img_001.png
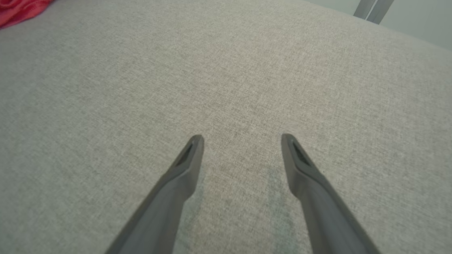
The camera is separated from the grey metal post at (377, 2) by 47.2 cm.
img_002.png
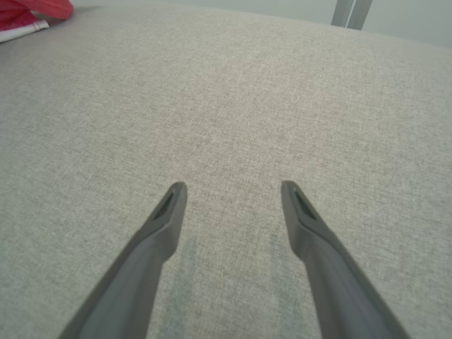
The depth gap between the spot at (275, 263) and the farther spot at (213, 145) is 4.5 cm.
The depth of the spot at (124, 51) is 26.0 cm.
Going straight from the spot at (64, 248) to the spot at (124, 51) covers 21.7 cm.
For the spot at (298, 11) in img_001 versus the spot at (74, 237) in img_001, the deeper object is the spot at (298, 11) in img_001.
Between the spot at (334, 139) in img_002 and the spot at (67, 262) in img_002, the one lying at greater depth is the spot at (334, 139) in img_002.
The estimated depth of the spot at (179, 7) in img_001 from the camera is 24.4 cm.
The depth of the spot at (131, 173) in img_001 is 12.8 cm.
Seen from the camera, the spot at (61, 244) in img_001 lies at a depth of 11.2 cm.
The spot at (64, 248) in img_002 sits 14.0 cm from the camera.
